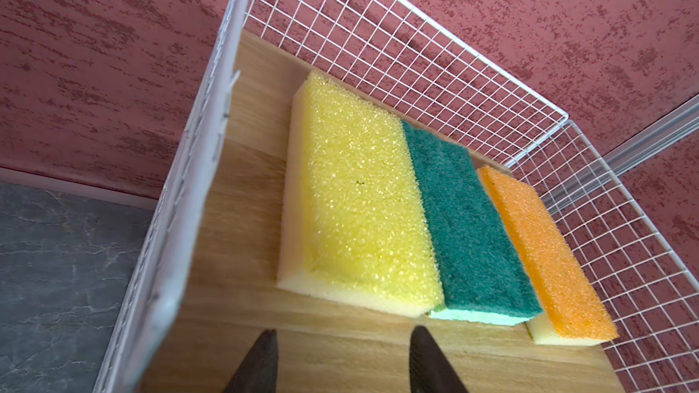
Which half of the photo could be discarded by mistake without losing the green sponge at x=485, y=279, right or left?
Answer:
Left
If someone named the wrong side of the yellow sponge at x=355, y=253 for the green sponge at x=485, y=279 from the camera's view, which side would the error say: right or left?
Answer:
Left
